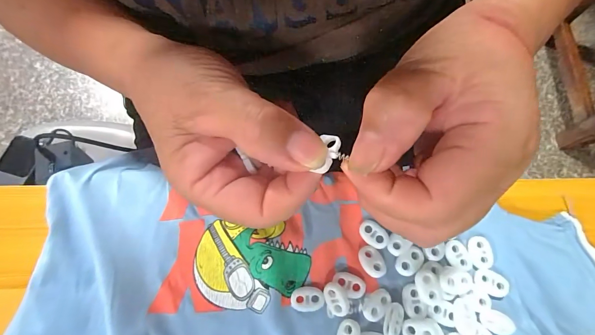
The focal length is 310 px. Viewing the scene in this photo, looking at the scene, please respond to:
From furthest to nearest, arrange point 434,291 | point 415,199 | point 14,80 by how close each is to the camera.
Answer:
1. point 14,80
2. point 434,291
3. point 415,199

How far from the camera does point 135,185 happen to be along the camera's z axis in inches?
9.41

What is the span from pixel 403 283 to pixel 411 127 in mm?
144

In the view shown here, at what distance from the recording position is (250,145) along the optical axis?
124 mm

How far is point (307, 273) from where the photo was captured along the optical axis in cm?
21.8

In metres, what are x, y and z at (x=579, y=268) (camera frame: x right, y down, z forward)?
(0.199, 0.071, 0.222)

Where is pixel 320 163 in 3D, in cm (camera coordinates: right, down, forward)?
(0.9, -0.2, 12.8)

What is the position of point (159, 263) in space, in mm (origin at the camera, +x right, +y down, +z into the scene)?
(-96, 67, 219)

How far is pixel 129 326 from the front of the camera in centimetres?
20.1

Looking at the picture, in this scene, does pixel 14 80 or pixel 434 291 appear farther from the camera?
pixel 14 80

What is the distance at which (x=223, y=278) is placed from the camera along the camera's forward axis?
0.218 m

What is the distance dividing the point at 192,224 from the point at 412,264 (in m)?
0.157

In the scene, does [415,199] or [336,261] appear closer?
[415,199]

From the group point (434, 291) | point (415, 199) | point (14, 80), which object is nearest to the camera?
point (415, 199)

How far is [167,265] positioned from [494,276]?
0.226 metres

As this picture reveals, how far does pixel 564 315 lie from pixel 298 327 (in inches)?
7.06

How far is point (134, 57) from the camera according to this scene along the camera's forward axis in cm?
16.5

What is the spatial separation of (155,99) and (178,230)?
0.116m

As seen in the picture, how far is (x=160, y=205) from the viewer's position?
0.761 feet

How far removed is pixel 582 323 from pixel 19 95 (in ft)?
3.942

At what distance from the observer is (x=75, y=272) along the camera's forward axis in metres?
0.213

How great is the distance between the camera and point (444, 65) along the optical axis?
121 mm

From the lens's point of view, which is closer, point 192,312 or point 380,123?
point 380,123
